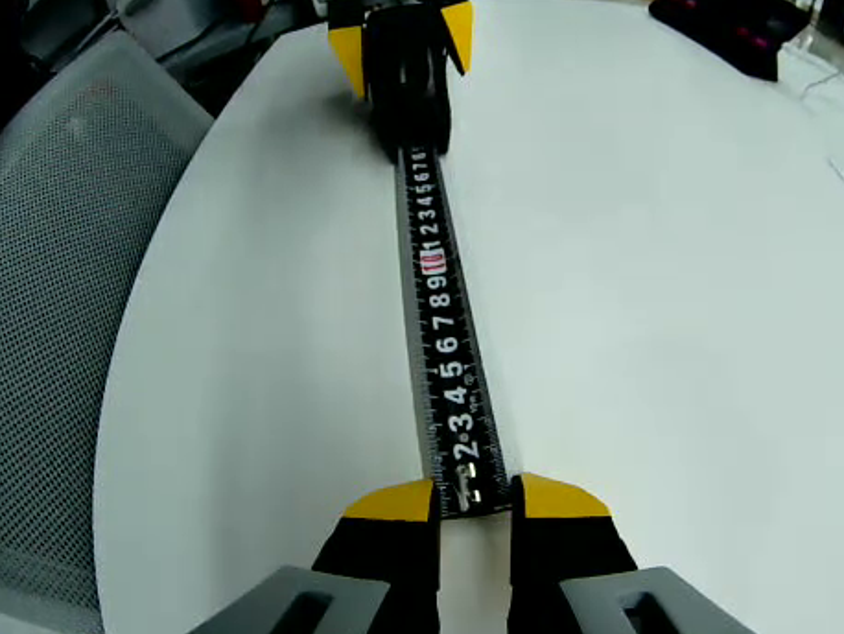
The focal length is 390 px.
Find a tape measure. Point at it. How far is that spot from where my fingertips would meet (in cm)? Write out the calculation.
Where the fingertips would meet: at (487, 464), depth ≈ 12.5 cm
Tape measure: at (468, 476), depth ≈ 11.6 cm
Ahead = object depth - fingertip depth = 11.6 - 12.5 = -0.9 cm
Right of the fingertips ≈ -0.6 cm
Down from the fingertips ≈ 0.0 cm
Distance = √(ahead² + right² + down²) = √((-0.9)² + (-0.6)² + 0.0²) = 1.1 cm
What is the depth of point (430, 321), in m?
0.15
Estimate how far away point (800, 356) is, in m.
0.14
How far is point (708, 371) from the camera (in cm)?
14.2
